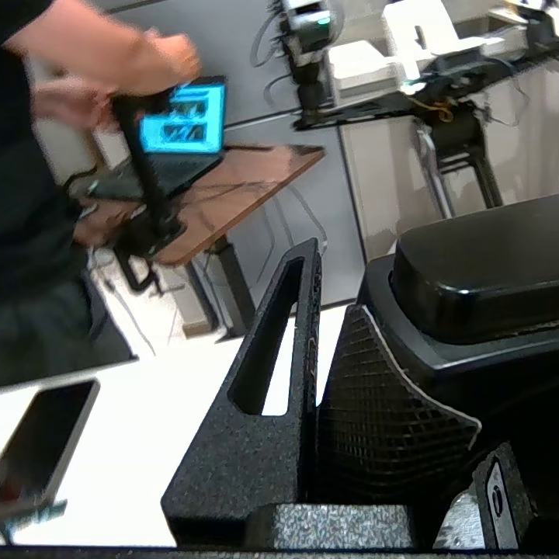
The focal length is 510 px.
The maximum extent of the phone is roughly 16.6 centimetres.
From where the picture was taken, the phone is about 46.9 centimetres away.
